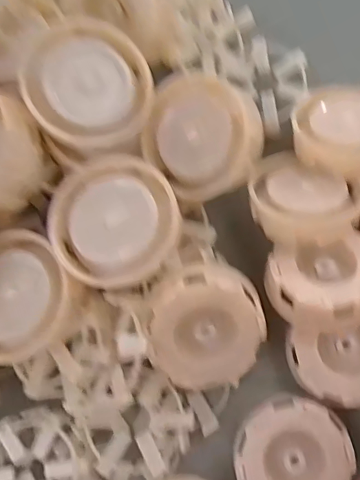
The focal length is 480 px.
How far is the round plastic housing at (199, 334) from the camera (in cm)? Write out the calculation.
Opposite edges: (207, 262), (207, 389)
Actual span ~ 6.6 cm
Span in the image = 389 - 262 = 127 px
Depth = focal length * actual span / span in the image = 480 * 6.6 / 127 = 24.9 cm
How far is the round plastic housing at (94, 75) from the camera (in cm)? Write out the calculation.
Opposite edges: (19, 83), (153, 84)
Actual span ~ 7.2 cm
Span in the image = sqrt((153 - 19)**2 + (84 - 83)**2) = 134 px
Depth = focal length * actual span / span in the image = 480 * 7.2 / 134 = 25.8 cm
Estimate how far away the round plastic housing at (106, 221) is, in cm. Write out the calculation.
Opposite edges: (46, 221), (182, 221)
Actual span ~ 6.9 cm
Span in the image = 182 - 46 = 136 px
Depth = focal length * actual span / span in the image = 480 * 6.9 / 136 = 24.4 cm
